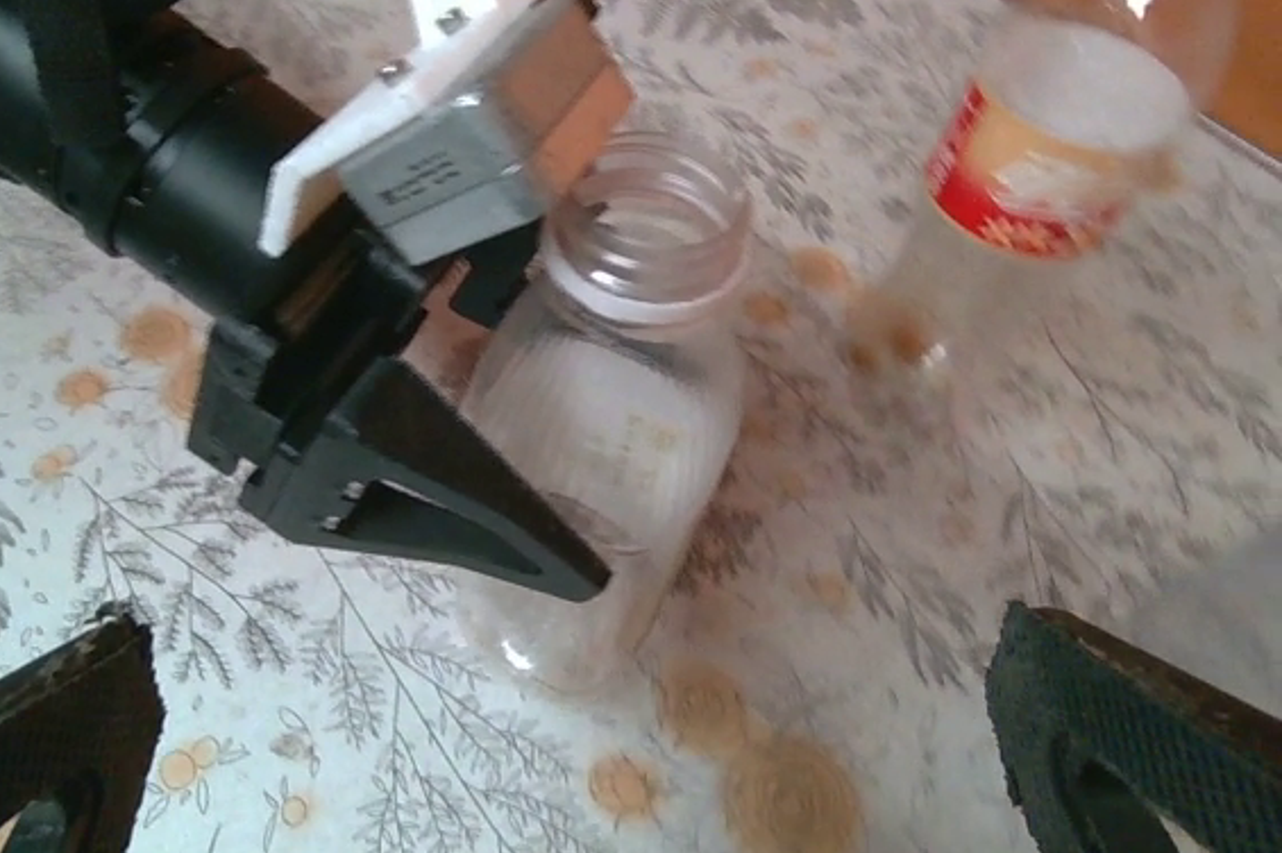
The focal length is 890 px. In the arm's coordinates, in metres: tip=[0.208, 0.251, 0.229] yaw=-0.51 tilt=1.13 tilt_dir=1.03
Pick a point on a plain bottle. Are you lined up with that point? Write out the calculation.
Plain bottle: at (613, 493)
Where the gripper would land if lowered straight down: below the picture
Offset right in the picture ~ 0.014 m
Offset up in the picture ~ 0.071 m
Picture right, in the arm's axes = (cos(yaw), sin(yaw)) = (cos(-0.51), sin(-0.51)) = (0.873, -0.488)
Picture up, in the arm's axes = (-sin(yaw), cos(yaw)) = (0.488, 0.873)
Move = offset right * picture right + offset up * picture up = 0.014 * (0.873, -0.488) + 0.071 * (0.488, 0.873) = (0.047, 0.055) m
New position = tip + move = (0.208, 0.251) + (0.047, 0.055) = (0.255, 0.306) m
Distance to move = sqrt(0.047**2 + 0.055**2) = 0.072 m
Lined up (within 0.02 m)? 0.072 >= 0.02, so no
